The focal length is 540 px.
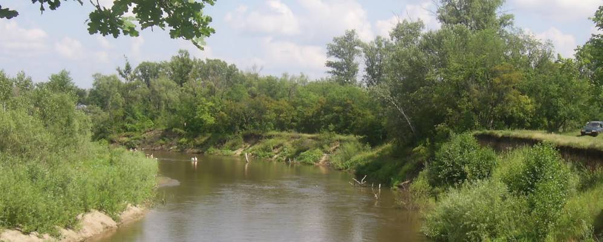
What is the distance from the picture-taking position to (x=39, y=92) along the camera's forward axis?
36031 millimetres

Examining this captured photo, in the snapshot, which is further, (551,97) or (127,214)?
(551,97)

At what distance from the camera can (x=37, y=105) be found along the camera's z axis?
35906 millimetres

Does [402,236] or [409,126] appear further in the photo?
[409,126]

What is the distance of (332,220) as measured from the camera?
3184cm

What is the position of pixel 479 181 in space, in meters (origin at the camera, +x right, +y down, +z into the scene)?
(8.85, 2.99, 26.67)

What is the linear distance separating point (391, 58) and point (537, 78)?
57.6 ft

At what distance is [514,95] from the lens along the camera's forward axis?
135ft

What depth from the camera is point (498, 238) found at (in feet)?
73.1

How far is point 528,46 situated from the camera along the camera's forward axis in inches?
2085

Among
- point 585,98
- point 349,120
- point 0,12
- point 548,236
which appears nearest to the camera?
point 0,12

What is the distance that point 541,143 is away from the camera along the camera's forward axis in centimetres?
3069

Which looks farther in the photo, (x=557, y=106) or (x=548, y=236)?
(x=557, y=106)

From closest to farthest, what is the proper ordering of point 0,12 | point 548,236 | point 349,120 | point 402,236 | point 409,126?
point 0,12, point 548,236, point 402,236, point 409,126, point 349,120

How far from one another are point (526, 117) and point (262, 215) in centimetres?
2246

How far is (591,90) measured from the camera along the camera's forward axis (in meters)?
34.5

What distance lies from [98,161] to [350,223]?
19874 millimetres

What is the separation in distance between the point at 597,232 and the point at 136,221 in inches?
900

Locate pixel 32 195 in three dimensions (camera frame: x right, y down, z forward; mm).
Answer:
(-11192, 3106, 22297)

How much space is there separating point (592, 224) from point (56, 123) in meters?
31.8

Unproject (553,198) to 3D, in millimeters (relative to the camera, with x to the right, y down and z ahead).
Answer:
(9892, 3025, 21031)

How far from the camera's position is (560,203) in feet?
69.5

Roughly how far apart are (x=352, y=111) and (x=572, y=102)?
37.0m
